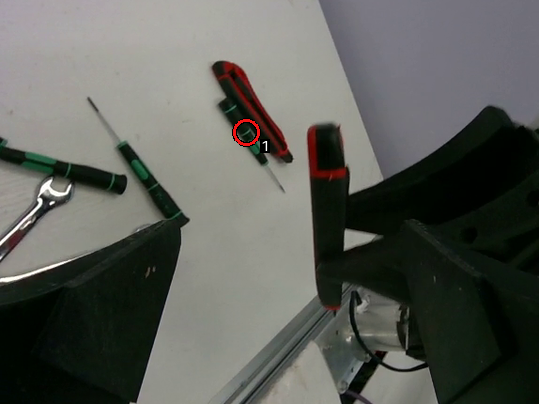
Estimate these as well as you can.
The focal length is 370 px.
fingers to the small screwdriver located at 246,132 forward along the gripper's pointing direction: 26.1 centimeters
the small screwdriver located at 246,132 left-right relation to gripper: left
